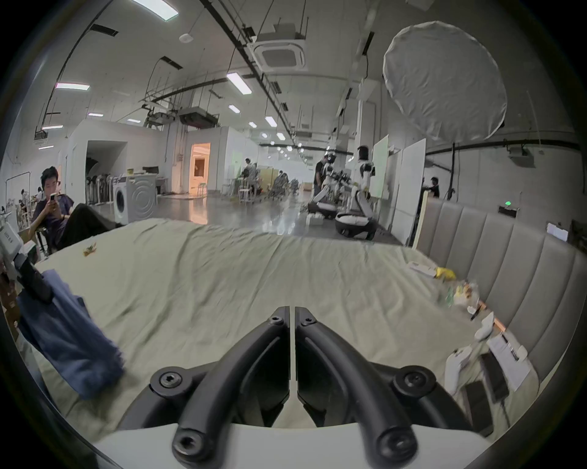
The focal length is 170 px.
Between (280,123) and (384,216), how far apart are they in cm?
624.1

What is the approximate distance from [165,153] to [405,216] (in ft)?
28.372

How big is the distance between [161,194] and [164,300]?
7.711 m

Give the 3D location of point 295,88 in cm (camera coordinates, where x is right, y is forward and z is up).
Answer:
(6.6, 532.1, 583.0)

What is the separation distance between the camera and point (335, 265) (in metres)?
0.684

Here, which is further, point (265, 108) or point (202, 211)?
point (265, 108)

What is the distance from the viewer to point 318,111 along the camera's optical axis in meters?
6.439

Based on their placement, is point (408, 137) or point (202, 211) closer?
point (202, 211)

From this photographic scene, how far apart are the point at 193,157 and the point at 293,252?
8.045m

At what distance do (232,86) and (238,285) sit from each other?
296.36 inches

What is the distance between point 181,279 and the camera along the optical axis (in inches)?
17.74

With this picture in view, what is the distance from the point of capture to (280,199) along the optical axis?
6.552 meters

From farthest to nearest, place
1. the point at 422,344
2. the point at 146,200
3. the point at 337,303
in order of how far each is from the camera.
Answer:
1. the point at 146,200
2. the point at 337,303
3. the point at 422,344

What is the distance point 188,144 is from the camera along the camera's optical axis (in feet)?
20.340

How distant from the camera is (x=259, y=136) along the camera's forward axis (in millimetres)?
7056

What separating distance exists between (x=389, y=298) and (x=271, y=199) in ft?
20.866

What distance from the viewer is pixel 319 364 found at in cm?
6.4

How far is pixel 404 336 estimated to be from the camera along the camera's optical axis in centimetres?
32.2

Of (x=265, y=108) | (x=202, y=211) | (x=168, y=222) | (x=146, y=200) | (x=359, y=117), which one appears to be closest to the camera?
(x=168, y=222)

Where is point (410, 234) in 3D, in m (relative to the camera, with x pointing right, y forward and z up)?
(1.830, 2.336, -0.002)

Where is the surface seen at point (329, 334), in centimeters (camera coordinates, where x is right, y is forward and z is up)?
(1.7, 7.4, -4.8)

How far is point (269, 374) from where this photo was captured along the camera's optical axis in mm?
66

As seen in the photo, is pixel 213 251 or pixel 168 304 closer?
pixel 168 304
